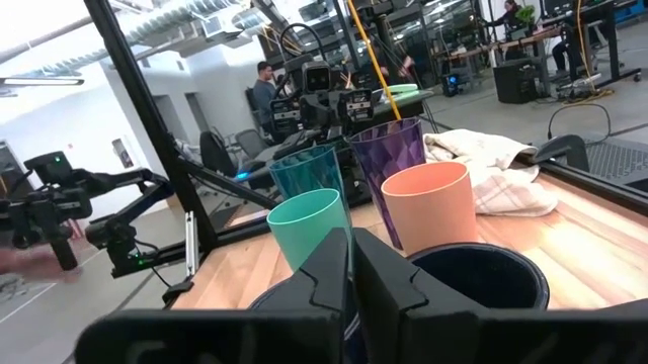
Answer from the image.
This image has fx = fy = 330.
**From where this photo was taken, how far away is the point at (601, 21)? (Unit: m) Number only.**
3.654

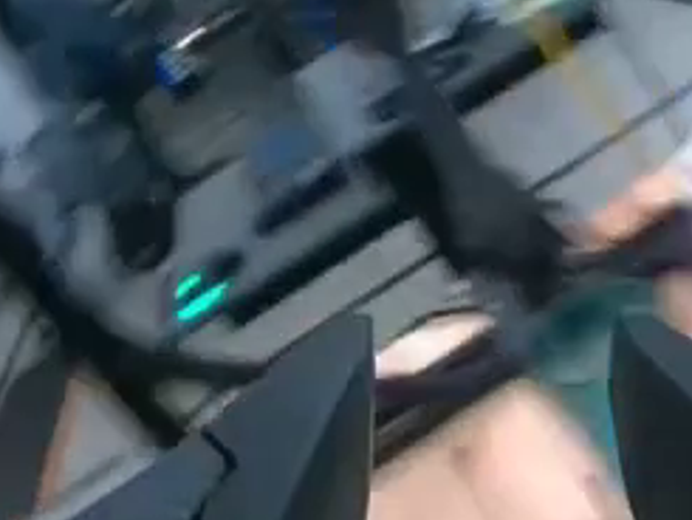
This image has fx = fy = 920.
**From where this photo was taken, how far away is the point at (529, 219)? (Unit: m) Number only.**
0.536

